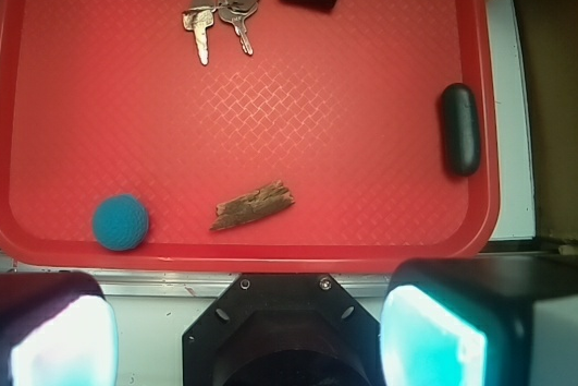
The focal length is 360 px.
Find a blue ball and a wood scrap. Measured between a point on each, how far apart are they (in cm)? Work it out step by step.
Blue ball: at (122, 221), depth ≈ 27.9 cm
Wood scrap: at (255, 205), depth ≈ 29.5 cm
Difference in the image plane ≈ 10.5 cm
Depth difference = 29.5 - 27.9 = 1.6 cm
Straight-line distance = sqrt(difference in the image plane^2 + depth difference^2) = sqrt(10.5^2 + 1.6^2) = 10.6 cm
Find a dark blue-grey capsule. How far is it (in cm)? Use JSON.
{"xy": [460, 129], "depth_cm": 28.5}
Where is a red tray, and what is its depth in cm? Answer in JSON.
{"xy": [341, 115], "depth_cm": 30.9}
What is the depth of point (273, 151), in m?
0.306
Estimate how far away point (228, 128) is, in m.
0.307
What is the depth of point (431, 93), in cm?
31.1
